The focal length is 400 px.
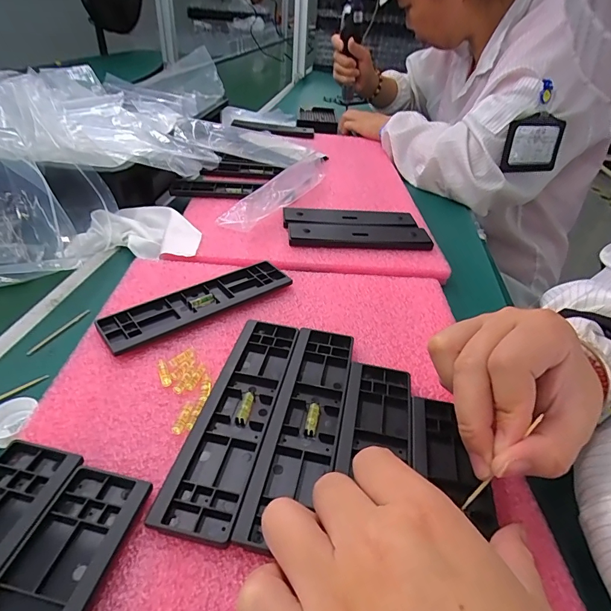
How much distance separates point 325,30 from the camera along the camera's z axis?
1.55 metres

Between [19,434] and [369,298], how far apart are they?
27.5 centimetres

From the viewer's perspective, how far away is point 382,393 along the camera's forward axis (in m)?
0.27

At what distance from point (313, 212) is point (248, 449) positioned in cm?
32.4

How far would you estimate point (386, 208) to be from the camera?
1.723 feet

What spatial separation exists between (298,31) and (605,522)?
139.4cm

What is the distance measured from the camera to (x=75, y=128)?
0.46 metres

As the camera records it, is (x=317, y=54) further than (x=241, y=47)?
No

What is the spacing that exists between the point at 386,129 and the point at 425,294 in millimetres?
412

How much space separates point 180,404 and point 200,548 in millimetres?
89

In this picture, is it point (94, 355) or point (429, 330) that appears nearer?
point (94, 355)

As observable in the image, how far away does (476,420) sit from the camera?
0.643ft

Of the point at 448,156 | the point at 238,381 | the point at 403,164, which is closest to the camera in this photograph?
the point at 238,381

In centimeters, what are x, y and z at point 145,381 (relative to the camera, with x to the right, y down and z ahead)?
(-10.9, 5.1, 27.0)

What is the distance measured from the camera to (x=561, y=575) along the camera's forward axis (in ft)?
0.62

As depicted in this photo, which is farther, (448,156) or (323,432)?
(448,156)

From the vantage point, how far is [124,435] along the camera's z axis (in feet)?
0.78

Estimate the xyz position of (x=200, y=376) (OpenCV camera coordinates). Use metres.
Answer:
(-0.071, 0.048, 0.272)

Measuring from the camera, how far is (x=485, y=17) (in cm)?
66.9

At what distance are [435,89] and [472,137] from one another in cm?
40.0

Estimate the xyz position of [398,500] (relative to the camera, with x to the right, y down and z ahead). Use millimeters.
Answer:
(34, 72, 147)

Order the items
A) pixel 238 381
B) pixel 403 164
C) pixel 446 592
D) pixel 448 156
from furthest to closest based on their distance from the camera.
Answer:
pixel 403 164 > pixel 448 156 > pixel 238 381 > pixel 446 592

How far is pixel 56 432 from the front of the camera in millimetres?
233
